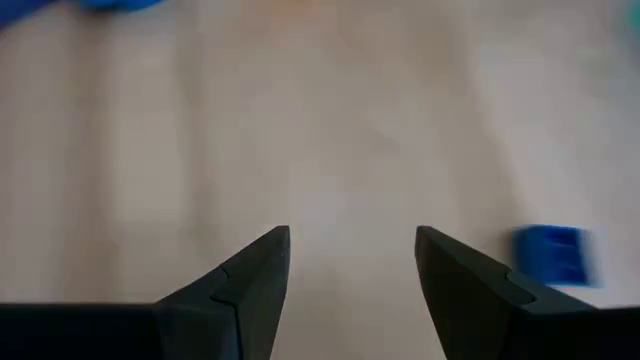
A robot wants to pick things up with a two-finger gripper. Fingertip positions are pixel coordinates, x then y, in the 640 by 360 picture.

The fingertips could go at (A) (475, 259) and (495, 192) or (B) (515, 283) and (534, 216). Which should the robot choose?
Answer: B

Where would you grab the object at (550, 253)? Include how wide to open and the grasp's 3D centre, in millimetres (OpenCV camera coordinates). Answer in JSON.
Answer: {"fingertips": [[537, 194], [546, 331]], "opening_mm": 80, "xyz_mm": [129, 45, 190]}

